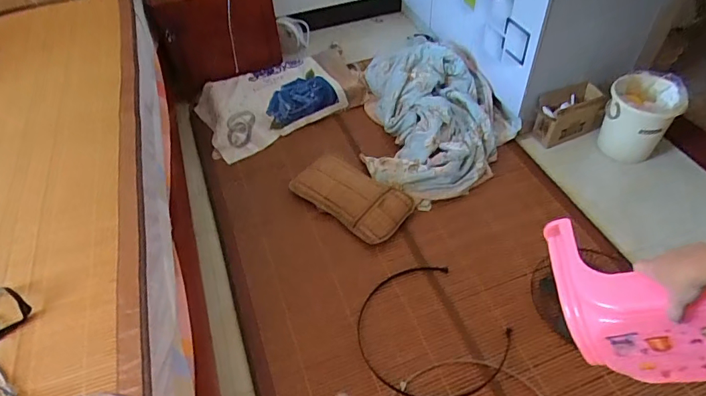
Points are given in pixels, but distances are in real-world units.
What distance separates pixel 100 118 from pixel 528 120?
4.539ft

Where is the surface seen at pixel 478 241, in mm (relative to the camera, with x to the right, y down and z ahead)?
(409, 141, 1515)

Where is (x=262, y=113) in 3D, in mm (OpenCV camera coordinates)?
(-386, -360, 1976)

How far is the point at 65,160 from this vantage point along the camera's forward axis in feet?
3.84

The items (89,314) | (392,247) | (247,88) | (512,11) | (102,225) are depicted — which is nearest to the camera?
(89,314)

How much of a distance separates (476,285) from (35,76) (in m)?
1.53

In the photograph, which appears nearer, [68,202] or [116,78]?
[68,202]

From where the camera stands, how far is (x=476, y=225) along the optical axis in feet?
5.06

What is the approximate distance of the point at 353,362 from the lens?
127.3cm

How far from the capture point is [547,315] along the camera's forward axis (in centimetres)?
130.9

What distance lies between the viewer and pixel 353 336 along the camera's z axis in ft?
4.29

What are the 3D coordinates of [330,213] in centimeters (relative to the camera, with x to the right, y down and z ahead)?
(-8.0, 5.4, 165.4)

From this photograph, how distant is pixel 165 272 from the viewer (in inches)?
42.00

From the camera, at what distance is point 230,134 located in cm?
189.8

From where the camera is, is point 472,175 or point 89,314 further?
point 472,175

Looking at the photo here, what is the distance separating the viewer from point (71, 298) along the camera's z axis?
85.6cm

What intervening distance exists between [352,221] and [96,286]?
0.90 m

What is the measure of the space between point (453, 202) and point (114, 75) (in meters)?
1.16

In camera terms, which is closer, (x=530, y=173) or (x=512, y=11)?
(x=512, y=11)

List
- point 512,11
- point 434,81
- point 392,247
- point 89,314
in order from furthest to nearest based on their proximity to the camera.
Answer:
point 434,81, point 392,247, point 512,11, point 89,314

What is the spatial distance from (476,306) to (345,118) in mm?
1038

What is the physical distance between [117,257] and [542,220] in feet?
4.28

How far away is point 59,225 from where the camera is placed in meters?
1.00
